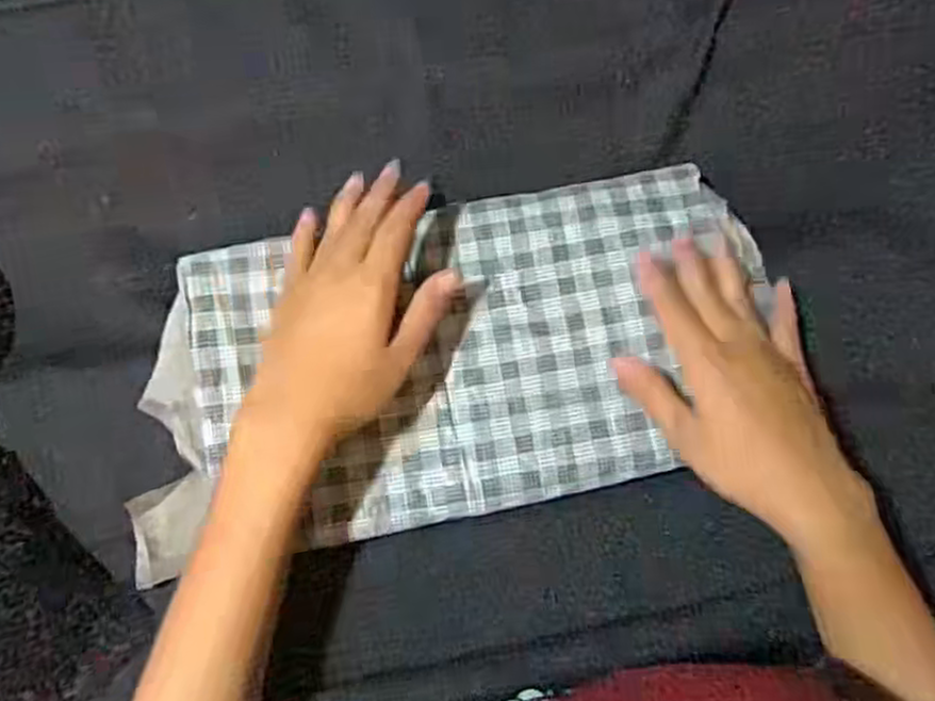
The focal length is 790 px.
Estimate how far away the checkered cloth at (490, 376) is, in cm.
44.7
